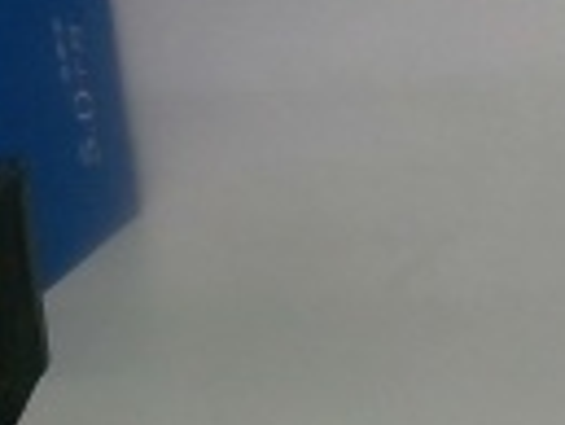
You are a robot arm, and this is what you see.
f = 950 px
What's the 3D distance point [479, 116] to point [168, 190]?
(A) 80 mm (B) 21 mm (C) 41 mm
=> A
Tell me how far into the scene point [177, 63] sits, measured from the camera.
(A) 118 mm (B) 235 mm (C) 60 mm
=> B
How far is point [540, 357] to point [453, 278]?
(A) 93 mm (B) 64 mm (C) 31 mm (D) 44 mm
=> C
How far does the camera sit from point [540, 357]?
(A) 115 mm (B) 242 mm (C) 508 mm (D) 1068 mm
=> B
